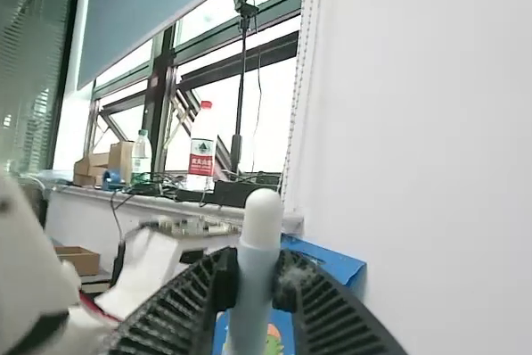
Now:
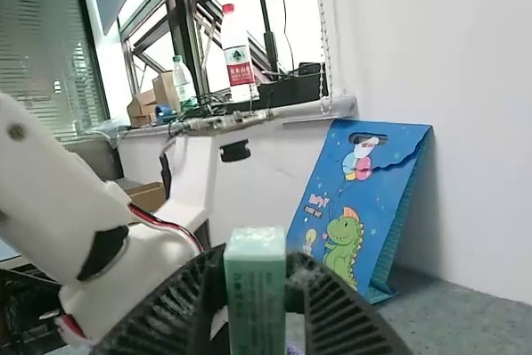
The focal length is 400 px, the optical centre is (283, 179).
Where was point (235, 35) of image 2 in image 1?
[206, 129]
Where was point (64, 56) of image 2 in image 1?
[26, 97]
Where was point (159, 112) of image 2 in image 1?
[107, 177]
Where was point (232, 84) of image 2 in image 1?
[190, 172]
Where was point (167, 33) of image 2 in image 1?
[141, 106]
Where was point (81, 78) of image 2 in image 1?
[35, 122]
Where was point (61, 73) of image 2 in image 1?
[17, 112]
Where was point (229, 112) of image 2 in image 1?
[180, 199]
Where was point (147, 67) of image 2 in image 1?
[109, 130]
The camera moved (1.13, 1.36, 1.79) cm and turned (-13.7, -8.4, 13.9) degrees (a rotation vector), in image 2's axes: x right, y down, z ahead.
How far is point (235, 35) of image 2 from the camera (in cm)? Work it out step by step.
In image 1: (206, 129)
Lens distortion: small
Without the rotation = (206, 129) rotated by (13.7, 8.4, -13.9) degrees = (241, 44)
Shift in y = 44 − 35 = 9 px, too small to triangulate
Depth by eye ≈ 90.7 cm
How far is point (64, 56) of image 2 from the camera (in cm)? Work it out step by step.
In image 1: (26, 97)
Lens distortion: small
Without the rotation = (26, 97) rotated by (13.7, 8.4, -13.9) degrees = (67, 61)
Shift in y = 61 − 56 = 5 px, too small to triangulate
Depth by eye ≈ 218.0 cm
